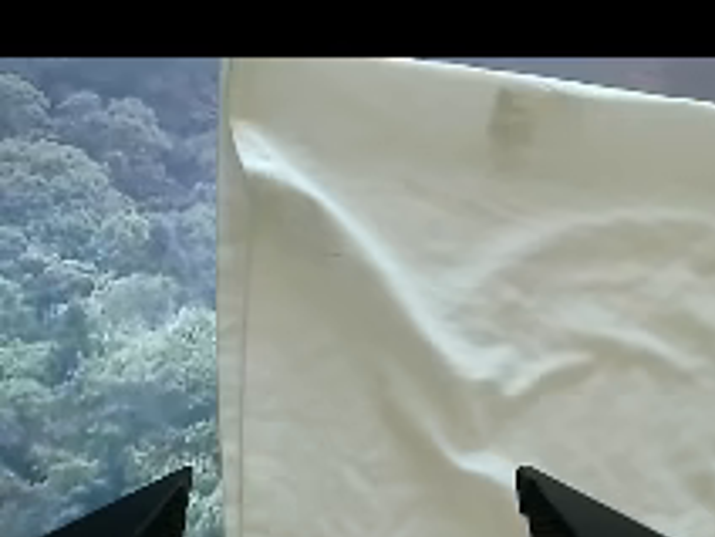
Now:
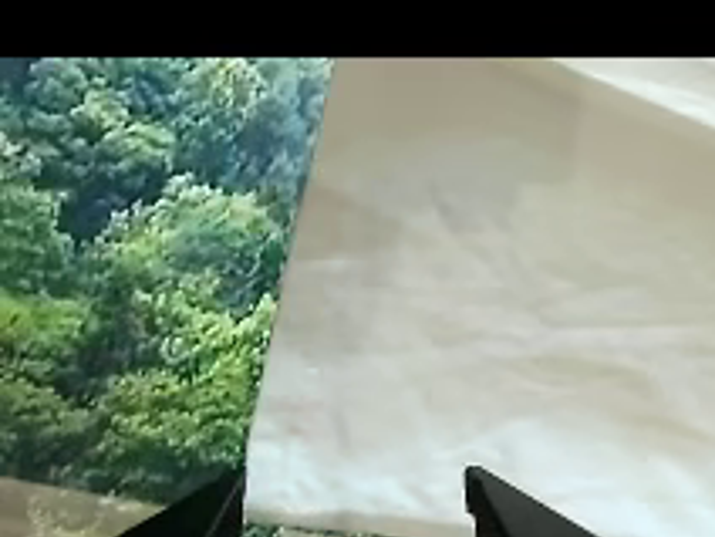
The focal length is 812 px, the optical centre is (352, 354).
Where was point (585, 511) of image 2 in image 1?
out of view
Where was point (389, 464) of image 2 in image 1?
out of view
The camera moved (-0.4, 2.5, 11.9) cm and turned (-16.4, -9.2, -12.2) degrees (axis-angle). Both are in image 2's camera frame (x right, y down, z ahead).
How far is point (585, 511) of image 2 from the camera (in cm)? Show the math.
Same point in image 1: out of view, so can't triangulate
Depth by eye ~ 30.1 cm
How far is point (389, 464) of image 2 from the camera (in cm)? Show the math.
Same point in image 1: out of view, so can't triangulate
Depth by eye ~ 29.1 cm
